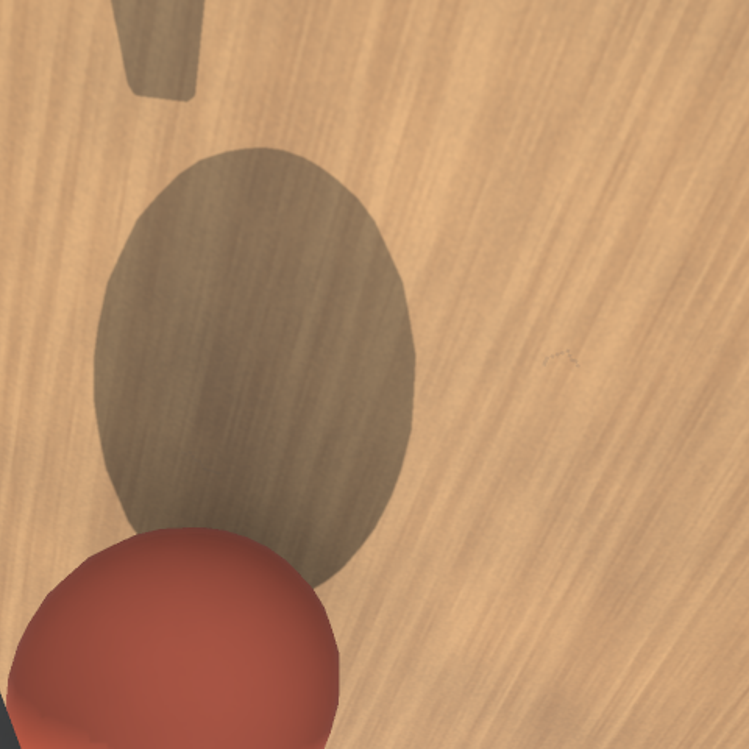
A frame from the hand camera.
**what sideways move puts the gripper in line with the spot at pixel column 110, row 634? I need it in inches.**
left: 2 inches

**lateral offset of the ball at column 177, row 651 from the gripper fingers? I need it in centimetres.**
left: 4 centimetres

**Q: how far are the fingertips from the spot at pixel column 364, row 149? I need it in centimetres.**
6 centimetres

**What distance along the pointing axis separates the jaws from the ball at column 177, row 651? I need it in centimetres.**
1 centimetre

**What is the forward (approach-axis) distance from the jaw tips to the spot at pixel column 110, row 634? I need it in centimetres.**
1 centimetre

